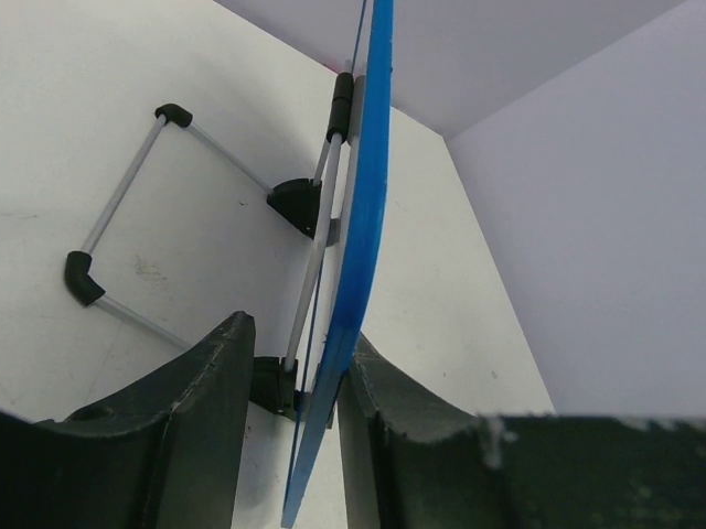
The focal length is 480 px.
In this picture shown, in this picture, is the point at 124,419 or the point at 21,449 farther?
the point at 124,419

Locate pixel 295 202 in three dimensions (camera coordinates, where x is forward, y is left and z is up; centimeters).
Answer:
(36.2, 4.5, 4.7)

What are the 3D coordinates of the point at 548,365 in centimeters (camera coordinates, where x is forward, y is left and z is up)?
(75.2, -29.6, -15.4)

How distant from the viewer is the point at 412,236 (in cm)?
55.1

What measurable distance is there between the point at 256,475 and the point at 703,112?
2.396 feet

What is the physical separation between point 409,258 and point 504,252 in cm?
33.0

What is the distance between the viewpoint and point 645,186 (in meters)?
0.700

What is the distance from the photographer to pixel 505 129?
80.8 centimetres

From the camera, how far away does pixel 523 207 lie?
786 mm

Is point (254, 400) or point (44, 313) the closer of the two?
point (44, 313)

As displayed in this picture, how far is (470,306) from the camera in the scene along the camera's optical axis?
2.000 feet

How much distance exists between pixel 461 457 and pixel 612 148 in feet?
2.629

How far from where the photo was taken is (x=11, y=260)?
0.193m

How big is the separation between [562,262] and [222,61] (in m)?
0.583

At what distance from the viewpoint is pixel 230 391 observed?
0.358ft

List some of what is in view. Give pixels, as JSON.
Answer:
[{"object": "wire easel stand", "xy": [129, 182]}]

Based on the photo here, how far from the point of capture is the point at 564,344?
0.743 m

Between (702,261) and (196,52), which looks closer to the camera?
(196,52)
